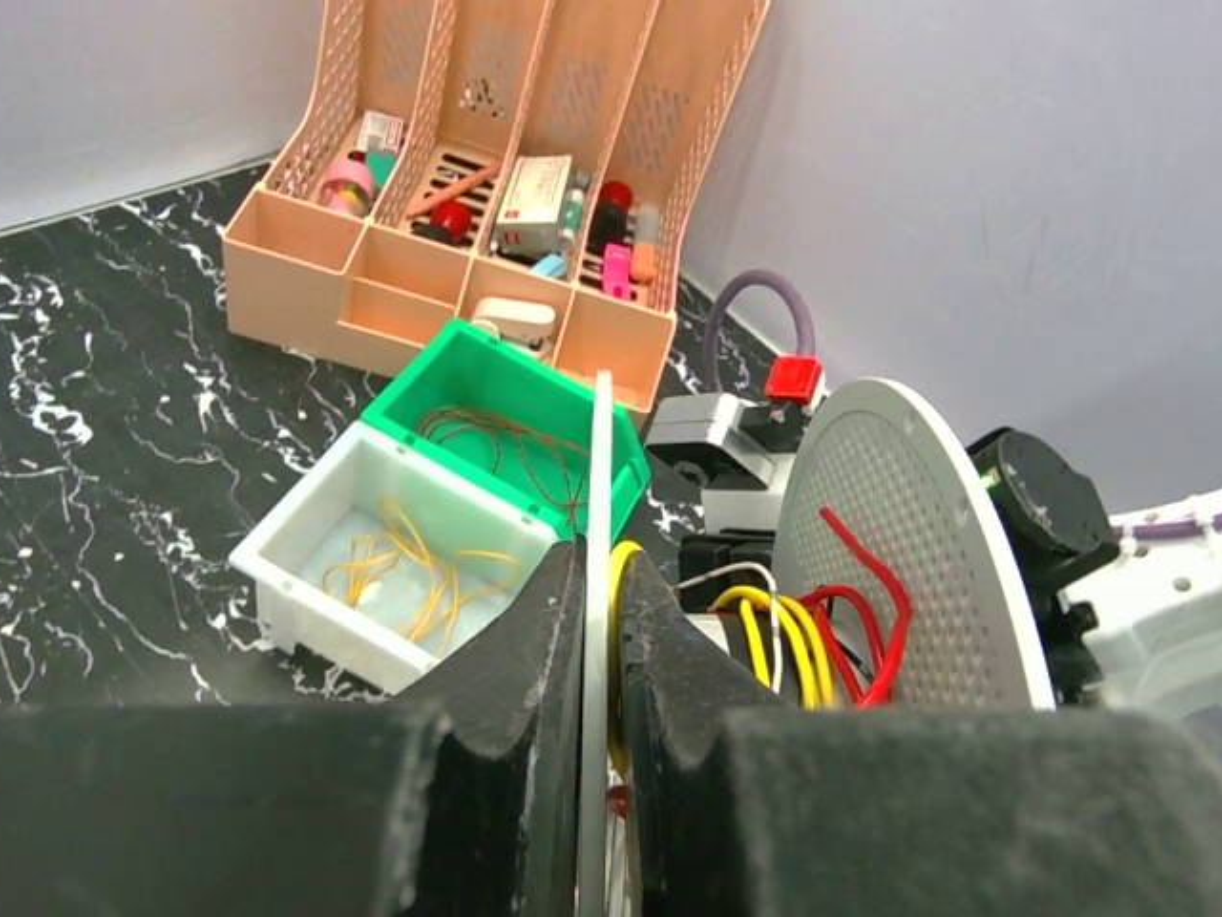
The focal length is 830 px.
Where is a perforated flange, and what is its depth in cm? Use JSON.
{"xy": [883, 469], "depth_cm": 17.6}
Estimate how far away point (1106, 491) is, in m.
0.71
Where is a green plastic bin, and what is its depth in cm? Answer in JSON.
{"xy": [474, 373], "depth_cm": 60.9}
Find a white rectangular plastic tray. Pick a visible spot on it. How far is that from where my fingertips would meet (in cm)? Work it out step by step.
Where the fingertips would meet: pixel (599, 565), depth ≈ 14.9 cm
White rectangular plastic tray: pixel (367, 472), depth ≈ 52.8 cm
Forward = object depth - fingertip depth = 52.8 - 14.9 = 37.9 cm
Right of the fingertips ≈ -15.5 cm
Down from the fingertips ≈ -1.4 cm
Straight-line distance = √(forward² + right² + down²) = √(37.9² + (-15.5)² + (-1.4)²) = 41.0 cm
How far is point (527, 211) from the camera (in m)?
0.75
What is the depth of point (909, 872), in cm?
3.0
